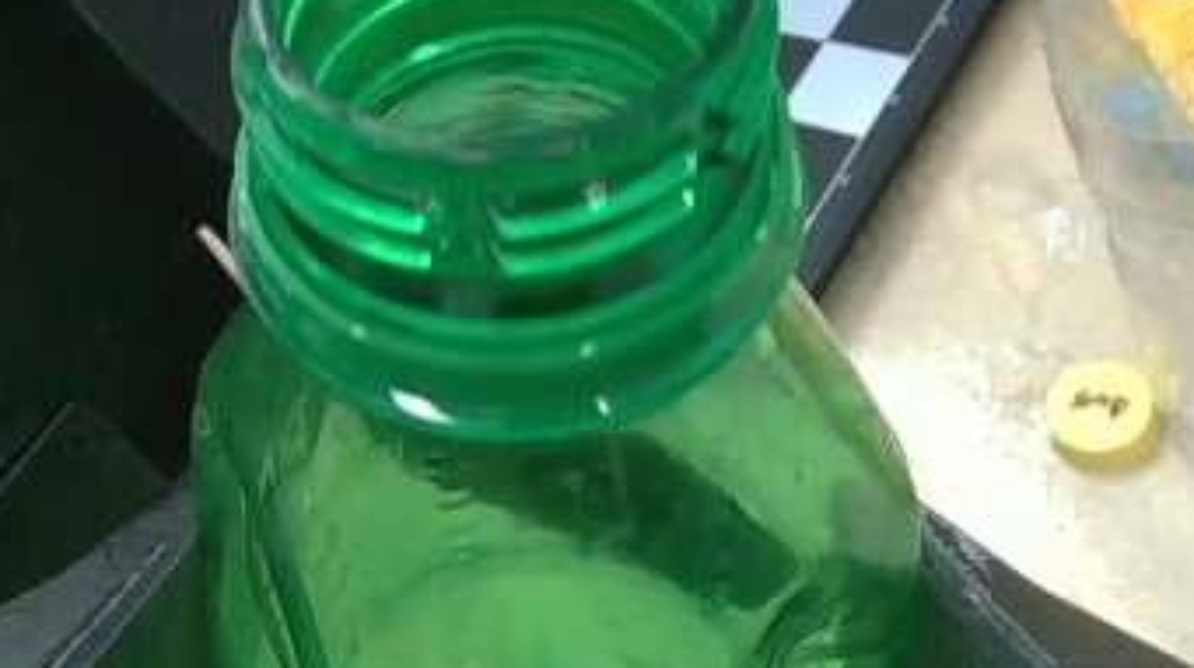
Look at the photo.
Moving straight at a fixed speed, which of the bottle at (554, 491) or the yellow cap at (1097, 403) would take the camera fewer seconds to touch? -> the bottle
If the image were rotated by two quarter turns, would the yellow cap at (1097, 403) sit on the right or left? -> left
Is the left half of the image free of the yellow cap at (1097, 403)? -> yes
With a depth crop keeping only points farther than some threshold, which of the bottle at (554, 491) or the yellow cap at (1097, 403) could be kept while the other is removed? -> the yellow cap
